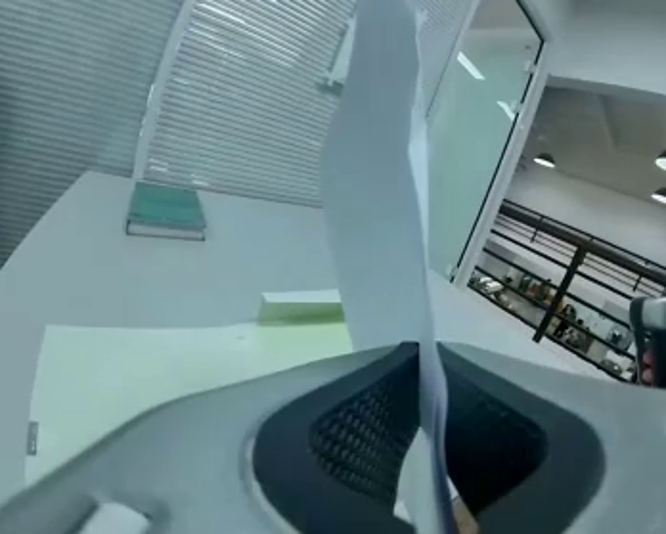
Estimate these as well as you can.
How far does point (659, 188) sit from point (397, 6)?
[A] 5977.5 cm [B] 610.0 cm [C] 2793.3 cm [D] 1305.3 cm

B

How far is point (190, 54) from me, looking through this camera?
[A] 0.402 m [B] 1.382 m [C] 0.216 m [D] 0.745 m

D

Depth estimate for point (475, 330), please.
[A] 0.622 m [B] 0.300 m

A

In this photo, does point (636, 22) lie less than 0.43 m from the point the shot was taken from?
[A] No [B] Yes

A

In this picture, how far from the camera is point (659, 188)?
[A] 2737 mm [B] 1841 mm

A

